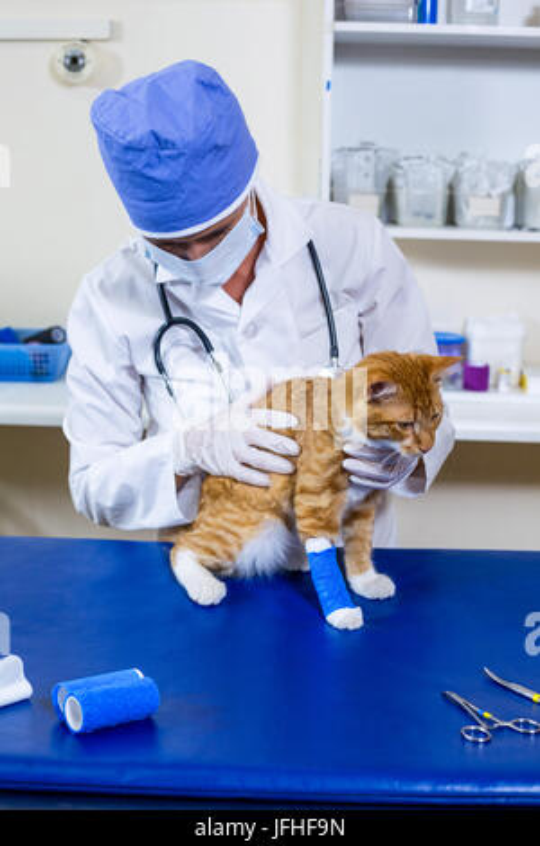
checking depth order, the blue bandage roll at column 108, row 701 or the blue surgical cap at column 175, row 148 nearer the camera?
The blue bandage roll is closer.
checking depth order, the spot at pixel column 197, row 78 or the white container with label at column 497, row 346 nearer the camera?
The spot at pixel column 197, row 78 is closer.
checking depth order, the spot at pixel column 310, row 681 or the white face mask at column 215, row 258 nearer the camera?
The spot at pixel column 310, row 681 is closer.
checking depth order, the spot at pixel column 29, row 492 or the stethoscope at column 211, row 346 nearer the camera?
The stethoscope at column 211, row 346 is closer.
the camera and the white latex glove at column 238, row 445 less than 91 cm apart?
no
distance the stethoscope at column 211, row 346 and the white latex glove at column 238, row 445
I'd say 6.9 in.
